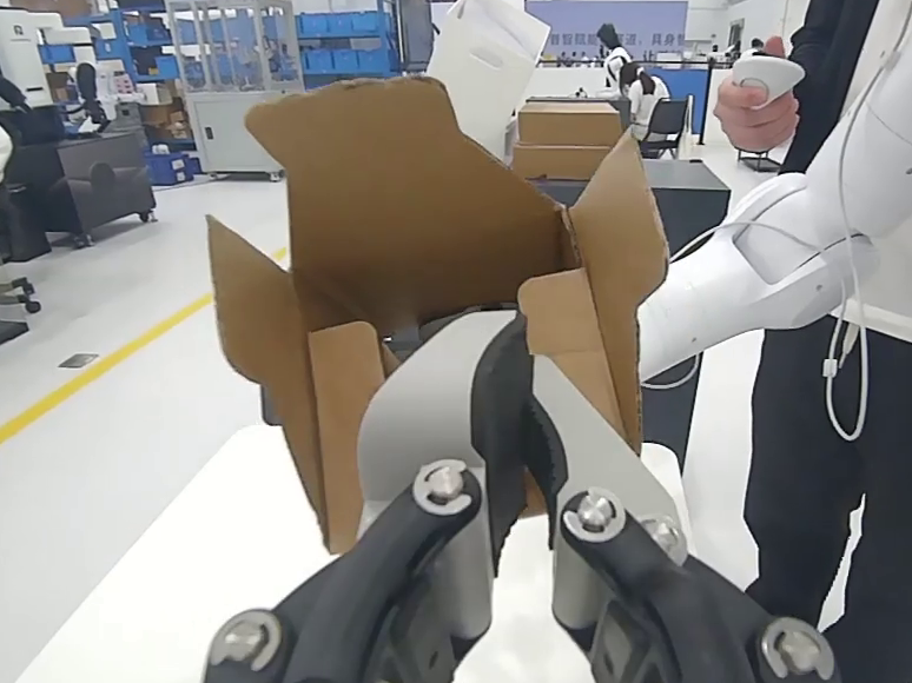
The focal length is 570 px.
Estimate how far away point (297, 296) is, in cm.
14.9
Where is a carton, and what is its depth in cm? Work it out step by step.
Location: (409, 227)
Endpoints: (225, 354), (654, 207)
Size in pixels = √((654 - 225)² + (354 - 207)²) = 453 px
Physical size ≈ 10.4 cm
Distance = focal length · physical size / size in pixels = 570 · 10.4 / 453 = 13.1 cm
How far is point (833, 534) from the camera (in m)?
0.92
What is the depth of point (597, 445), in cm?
10.2
